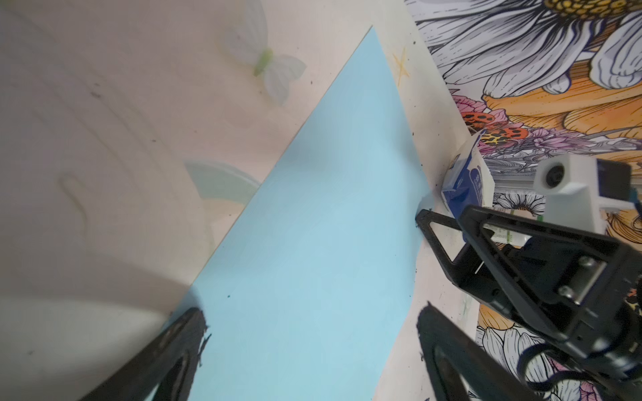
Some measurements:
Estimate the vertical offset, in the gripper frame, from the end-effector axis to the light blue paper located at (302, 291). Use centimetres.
Down: 2.4cm.

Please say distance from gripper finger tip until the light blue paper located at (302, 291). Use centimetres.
Approximately 4.4cm.

